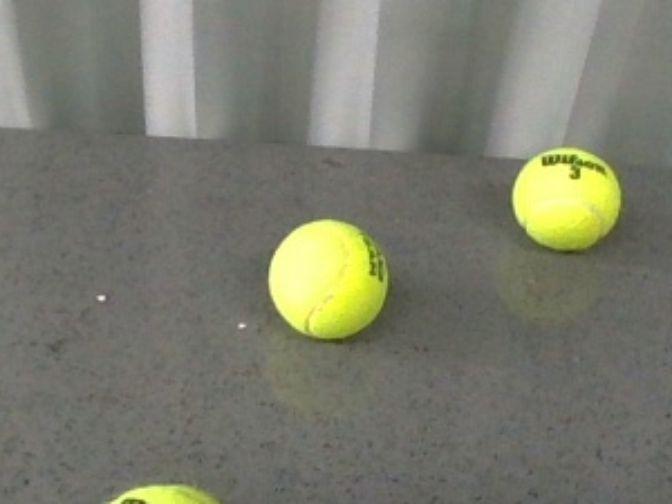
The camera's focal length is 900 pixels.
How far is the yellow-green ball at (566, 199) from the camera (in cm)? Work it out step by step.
Real span: about 6.6 cm
Edges: (514, 199), (619, 199)
Span in pixels = 619 - 514 = 105 px
Distance = focal length * real span / span in pixels = 900 * 6.6 / 105 = 56.6 cm
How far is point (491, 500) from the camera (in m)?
0.421
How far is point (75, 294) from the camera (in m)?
0.535
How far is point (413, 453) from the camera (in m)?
0.443
